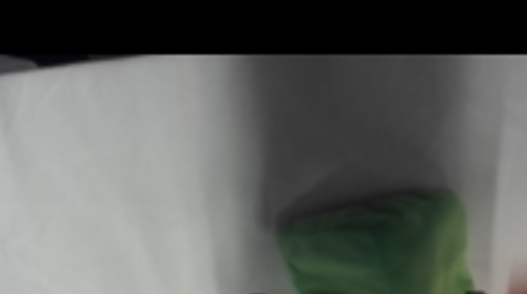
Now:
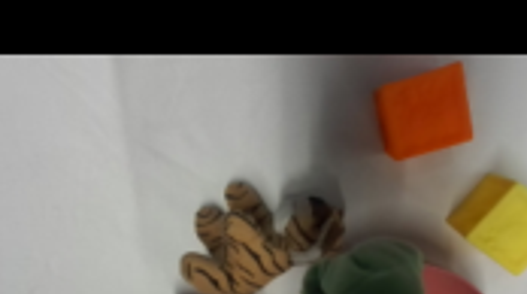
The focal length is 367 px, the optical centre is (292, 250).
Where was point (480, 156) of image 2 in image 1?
out of view
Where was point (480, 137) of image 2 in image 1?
out of view
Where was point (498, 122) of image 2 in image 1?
out of view
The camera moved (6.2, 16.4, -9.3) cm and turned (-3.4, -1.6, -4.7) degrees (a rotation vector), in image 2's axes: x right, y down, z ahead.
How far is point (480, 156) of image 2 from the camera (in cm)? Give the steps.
In image 1: out of view, so can't triangulate
Depth by eye ≈ 31.8 cm
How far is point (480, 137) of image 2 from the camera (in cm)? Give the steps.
In image 1: out of view, so can't triangulate
Depth by eye ≈ 31.3 cm
